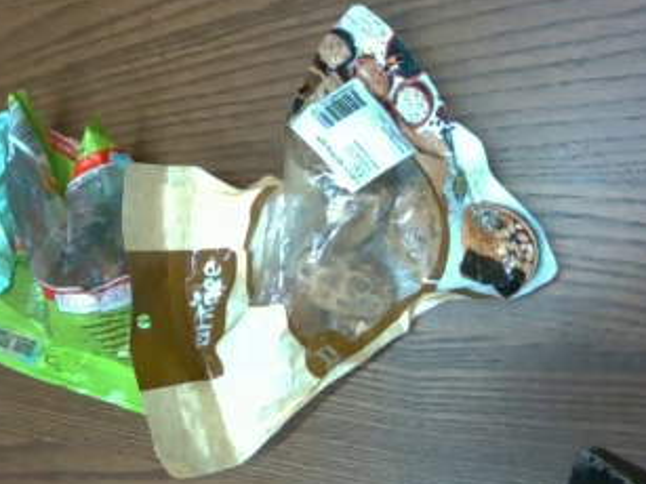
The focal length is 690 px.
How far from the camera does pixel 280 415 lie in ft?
1.098

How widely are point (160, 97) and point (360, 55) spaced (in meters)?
0.135

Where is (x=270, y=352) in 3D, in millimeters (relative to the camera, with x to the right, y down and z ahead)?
(-26, 53, 326)

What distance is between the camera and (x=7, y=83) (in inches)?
17.35

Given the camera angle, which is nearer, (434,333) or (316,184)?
(316,184)

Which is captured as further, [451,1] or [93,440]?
[93,440]

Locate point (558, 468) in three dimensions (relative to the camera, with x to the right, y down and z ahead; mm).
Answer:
(105, 102, 327)

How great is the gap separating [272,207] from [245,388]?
0.090 m

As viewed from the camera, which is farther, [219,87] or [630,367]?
[219,87]

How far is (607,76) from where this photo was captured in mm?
323

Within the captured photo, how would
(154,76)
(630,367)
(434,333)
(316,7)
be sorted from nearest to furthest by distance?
(630,367)
(434,333)
(316,7)
(154,76)

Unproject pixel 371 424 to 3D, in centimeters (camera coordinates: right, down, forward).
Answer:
(2.3, 9.2, 35.4)

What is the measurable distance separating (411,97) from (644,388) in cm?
16.3

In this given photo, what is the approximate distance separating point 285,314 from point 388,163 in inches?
3.35

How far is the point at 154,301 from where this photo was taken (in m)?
0.342

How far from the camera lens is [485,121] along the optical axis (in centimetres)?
34.0

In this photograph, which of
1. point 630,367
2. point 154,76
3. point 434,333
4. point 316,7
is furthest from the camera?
point 154,76

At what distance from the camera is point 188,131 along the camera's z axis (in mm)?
393

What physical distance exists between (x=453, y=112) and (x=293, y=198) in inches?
3.52

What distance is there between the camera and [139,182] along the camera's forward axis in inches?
13.73

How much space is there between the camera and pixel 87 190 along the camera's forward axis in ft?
1.173

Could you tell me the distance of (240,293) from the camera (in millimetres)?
337

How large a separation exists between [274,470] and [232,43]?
0.784 ft
